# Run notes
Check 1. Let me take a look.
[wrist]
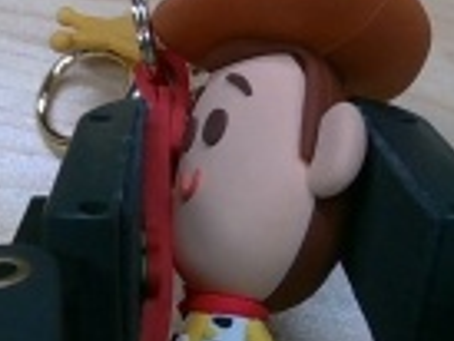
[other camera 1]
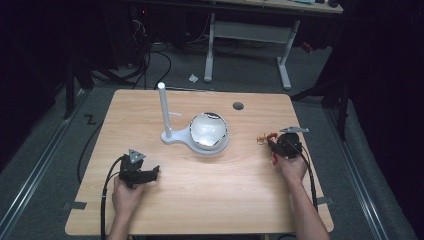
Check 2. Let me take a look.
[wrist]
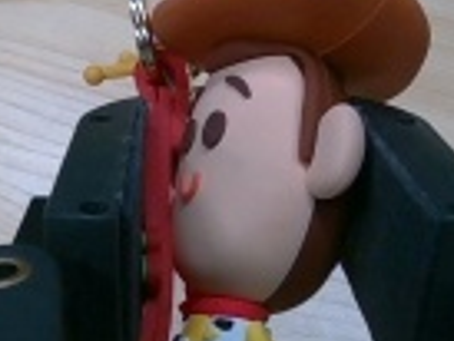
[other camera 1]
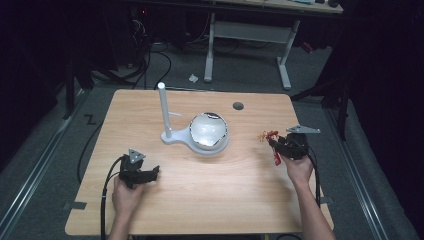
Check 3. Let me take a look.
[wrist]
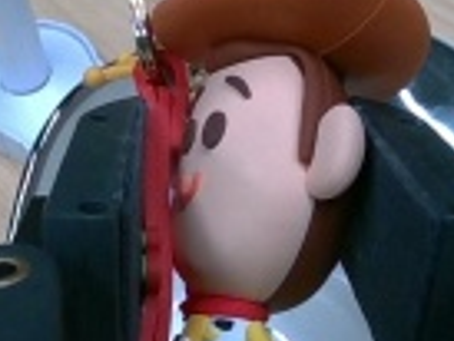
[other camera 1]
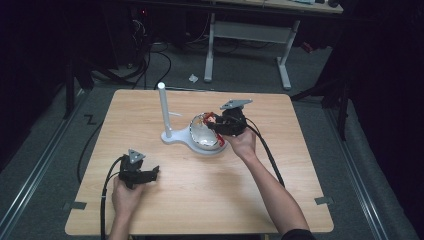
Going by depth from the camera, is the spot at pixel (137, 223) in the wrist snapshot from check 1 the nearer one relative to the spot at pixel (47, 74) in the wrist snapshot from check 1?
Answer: yes
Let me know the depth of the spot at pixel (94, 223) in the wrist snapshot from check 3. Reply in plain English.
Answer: Estimated at 7.3 cm.
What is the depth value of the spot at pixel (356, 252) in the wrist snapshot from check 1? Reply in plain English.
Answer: I'd say 9.5 cm.
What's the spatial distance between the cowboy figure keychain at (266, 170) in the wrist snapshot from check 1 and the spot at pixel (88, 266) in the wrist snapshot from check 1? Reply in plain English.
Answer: About 2.7 cm.
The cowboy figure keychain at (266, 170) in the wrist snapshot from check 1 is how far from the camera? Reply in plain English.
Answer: I'd say 9.1 cm.
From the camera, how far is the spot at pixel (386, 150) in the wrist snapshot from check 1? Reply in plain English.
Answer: Approximately 8.6 cm.
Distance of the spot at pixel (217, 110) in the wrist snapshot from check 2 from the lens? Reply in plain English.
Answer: Roughly 9.5 cm from the viewpoint.
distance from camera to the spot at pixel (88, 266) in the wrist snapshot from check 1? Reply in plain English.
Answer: Roughly 7.4 cm from the viewpoint.
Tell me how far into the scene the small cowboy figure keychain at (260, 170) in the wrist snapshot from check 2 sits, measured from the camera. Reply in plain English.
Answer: That's 8.9 cm.
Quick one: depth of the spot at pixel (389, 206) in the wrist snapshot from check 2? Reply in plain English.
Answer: That's 8.3 cm.
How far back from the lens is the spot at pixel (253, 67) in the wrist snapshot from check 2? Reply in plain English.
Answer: Roughly 9.6 cm from the viewpoint.
